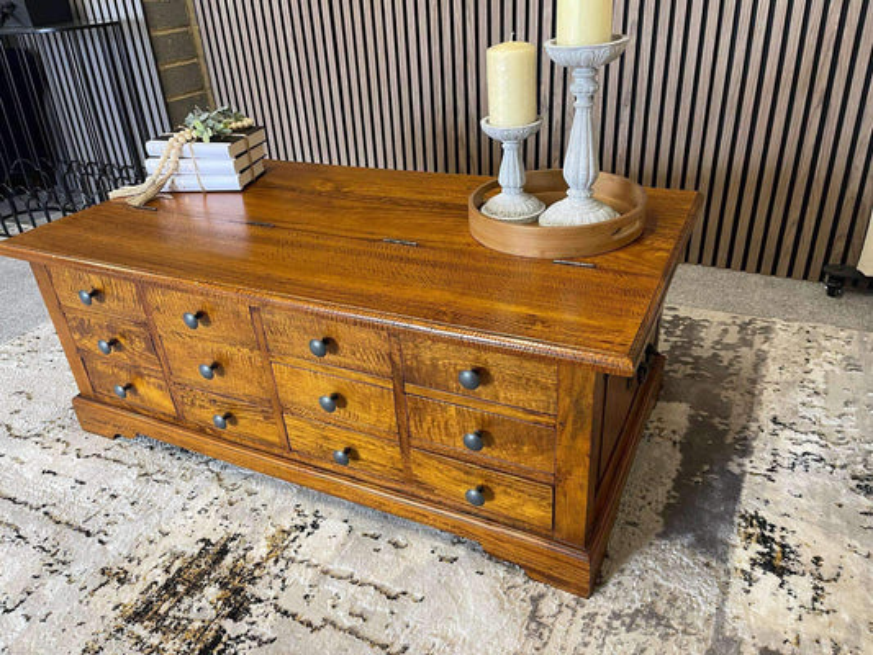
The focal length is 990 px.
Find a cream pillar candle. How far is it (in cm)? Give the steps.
Location: (511, 84)
Edge pixels: (511, 41), (511, 126)
Size in the image = 126 − 41 = 85 px
True size ≈ 13.9 cm
Depth = focal length × true size / size in the image = 990 × 13.9 / 85 = 161.9 cm
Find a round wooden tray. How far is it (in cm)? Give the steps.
Location: (562, 236)
Edge pixels: (470, 226), (644, 213)
Size in the image = √((644 − 470)² + (226 − 213)²) = 174 px
True size ≈ 28.9 cm
Depth = focal length × true size / size in the image = 990 × 28.9 / 174 = 164.4 cm
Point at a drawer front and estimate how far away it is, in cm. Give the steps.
Location: (480, 372)
Edge pixels: (403, 356), (556, 390)
Size in the image = √((556 − 403)² + (390 − 356)²) = 157 px
True size ≈ 23.9 cm
Depth = focal length × true size / size in the image = 990 × 23.9 / 157 = 150.7 cm
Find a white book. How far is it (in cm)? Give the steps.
Location: (213, 162)
Edge pixels: (146, 169), (262, 158)
Size in the image = √((262 − 146)² + (169 − 158)²) = 117 px
True size ≈ 24.0 cm
Depth = focal length × true size / size in the image = 990 × 24.0 / 117 = 203.1 cm
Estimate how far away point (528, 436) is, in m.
1.54
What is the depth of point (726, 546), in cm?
168.5
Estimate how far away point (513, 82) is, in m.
1.61
